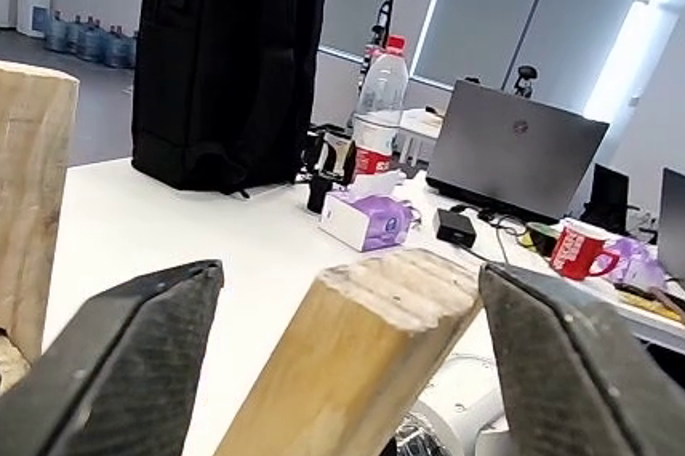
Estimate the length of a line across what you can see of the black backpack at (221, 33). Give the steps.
Real span ≈ 25.2 cm
Endpoints: (141, 24), (317, 45)
Span in the image = √((317 − 141)² + (45 − 24)²) = 177 px
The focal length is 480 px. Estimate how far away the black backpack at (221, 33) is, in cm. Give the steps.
Depth = focal length × real span / span in the image = 480 × 25.2 / 177 = 68.3 cm
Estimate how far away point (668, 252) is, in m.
1.088
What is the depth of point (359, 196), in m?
0.749
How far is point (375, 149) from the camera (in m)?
0.847
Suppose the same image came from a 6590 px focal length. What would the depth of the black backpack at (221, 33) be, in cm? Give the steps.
Depth = focal length × real span / span in the image = 6590 × 25.2 / 177 = 938.2 cm
